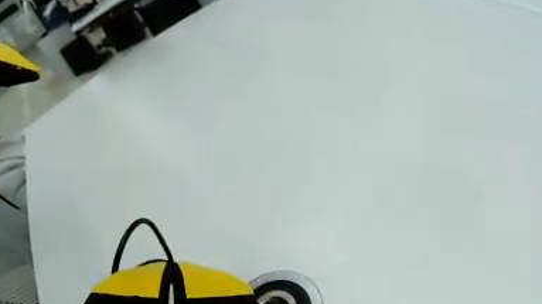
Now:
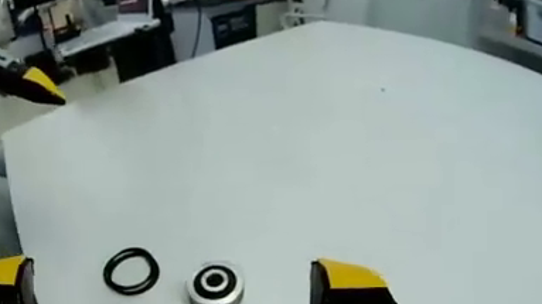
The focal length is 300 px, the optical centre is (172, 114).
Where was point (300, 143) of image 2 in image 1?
[364, 61]
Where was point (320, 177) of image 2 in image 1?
[401, 100]
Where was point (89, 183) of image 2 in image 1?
[110, 164]
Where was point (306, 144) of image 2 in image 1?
[371, 61]
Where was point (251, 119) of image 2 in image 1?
[295, 45]
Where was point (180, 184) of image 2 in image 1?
[218, 144]
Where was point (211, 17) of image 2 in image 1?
out of view
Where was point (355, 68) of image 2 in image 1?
out of view
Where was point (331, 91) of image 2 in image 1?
out of view
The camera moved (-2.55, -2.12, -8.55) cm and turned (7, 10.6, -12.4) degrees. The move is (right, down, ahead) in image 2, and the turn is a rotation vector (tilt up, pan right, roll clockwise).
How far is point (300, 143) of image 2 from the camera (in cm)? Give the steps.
Same point in image 1: (364, 61)
Lens distortion: too large to triangulate
Estimated depth ≈ 35.6 cm
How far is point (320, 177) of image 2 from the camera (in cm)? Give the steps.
Same point in image 1: (401, 100)
Lens distortion: too large to triangulate
Estimated depth ≈ 29.3 cm
